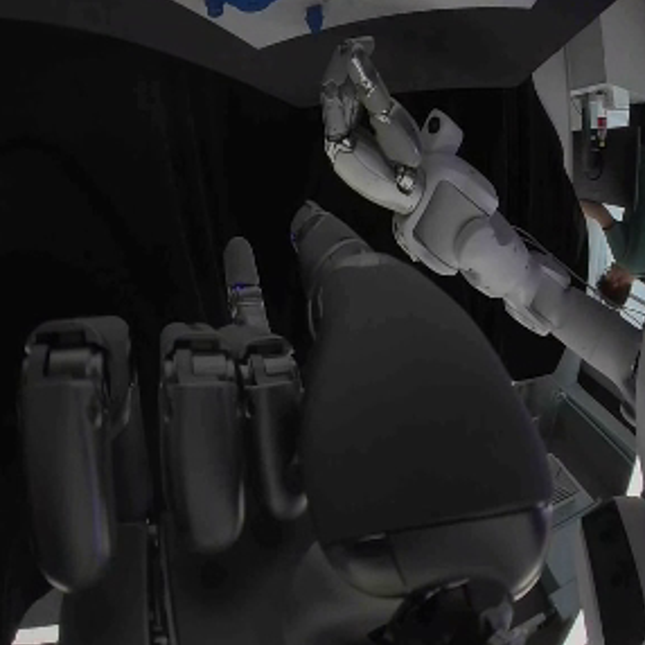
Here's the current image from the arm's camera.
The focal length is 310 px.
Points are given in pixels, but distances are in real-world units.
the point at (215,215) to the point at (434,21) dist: 75.1 cm
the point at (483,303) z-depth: 126.6 cm
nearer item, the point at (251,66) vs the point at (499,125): the point at (251,66)
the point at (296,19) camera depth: 30.9 cm
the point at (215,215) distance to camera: 88.2 cm
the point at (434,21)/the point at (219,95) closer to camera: the point at (434,21)
